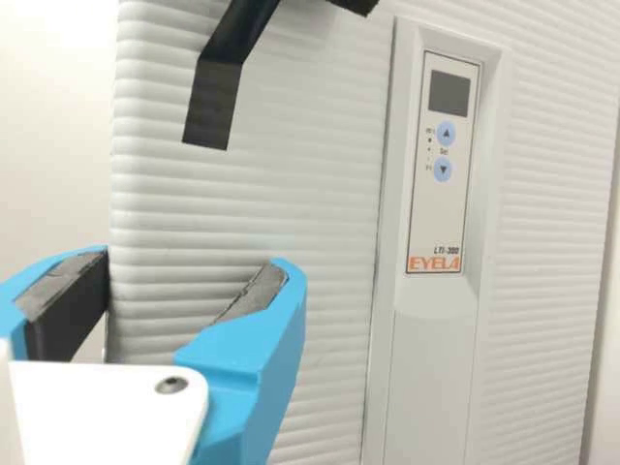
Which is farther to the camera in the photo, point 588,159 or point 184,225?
point 588,159

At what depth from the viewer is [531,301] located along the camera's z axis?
0.183 m

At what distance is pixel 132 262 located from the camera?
0.110 m

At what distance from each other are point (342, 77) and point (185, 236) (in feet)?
0.214

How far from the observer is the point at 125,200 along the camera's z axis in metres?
0.108

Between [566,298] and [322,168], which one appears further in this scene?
[566,298]

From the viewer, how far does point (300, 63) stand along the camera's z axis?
0.123 meters

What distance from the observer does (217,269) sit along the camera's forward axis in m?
0.119

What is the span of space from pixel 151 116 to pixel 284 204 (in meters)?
0.042

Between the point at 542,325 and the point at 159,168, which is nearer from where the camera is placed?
the point at 159,168

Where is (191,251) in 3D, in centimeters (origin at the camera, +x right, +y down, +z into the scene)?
(-3.1, 0.5, 11.5)

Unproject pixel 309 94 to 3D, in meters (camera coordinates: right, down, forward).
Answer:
(0.000, -0.039, 0.126)

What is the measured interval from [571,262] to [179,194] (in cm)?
17.2

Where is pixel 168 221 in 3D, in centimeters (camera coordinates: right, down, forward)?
(-3.6, -0.3, 11.2)

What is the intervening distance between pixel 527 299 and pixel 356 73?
11.8 cm

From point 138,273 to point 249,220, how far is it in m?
0.032

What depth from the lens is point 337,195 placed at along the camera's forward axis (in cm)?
13.4

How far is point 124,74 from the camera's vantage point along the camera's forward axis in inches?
4.16

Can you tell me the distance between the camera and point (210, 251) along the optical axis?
0.118 metres

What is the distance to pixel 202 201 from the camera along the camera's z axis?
115mm
